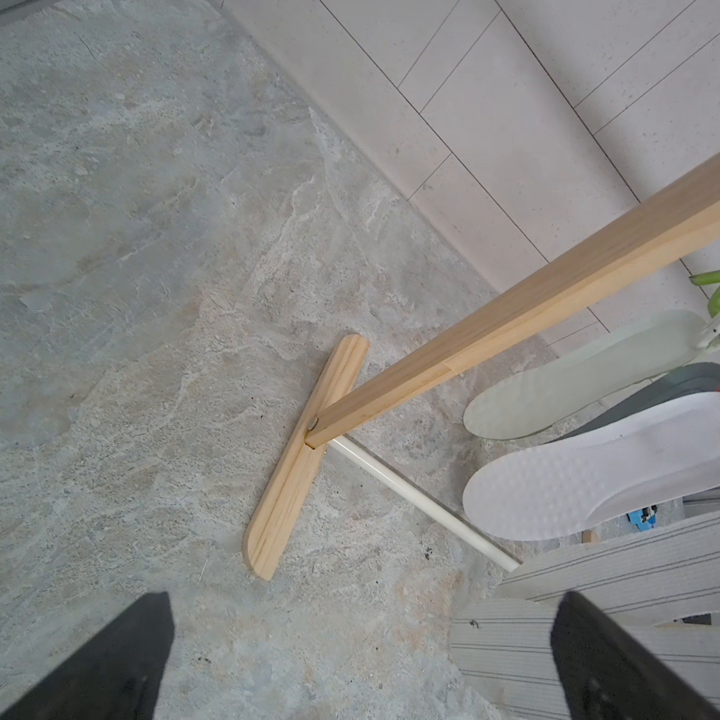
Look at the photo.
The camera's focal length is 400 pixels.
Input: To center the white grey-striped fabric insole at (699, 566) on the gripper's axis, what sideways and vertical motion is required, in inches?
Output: 8.1 inches to the right, 4.6 inches down
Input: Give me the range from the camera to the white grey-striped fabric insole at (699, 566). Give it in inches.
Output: approx. 9.5 inches
